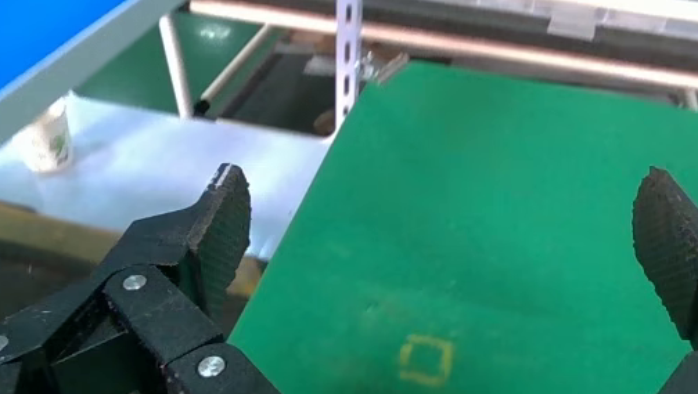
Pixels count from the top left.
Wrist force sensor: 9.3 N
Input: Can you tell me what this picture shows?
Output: A black two-fingered gripper is held open over a green surface with a yellow square outline on it, with a pale surface, a cup and metal framing in the background.
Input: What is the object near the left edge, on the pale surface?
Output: A white paper cup
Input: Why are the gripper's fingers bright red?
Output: They aren't red; the gripper's fingers are black.
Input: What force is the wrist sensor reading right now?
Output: The wrist force sensor reads 9.3 N.
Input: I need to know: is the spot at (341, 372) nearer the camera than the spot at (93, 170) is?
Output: Yes
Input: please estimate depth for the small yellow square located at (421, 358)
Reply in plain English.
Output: The camera is 48.2 cm from the small yellow square located at (421, 358).
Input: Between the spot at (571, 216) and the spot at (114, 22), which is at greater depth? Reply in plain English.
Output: The spot at (571, 216), by depth.
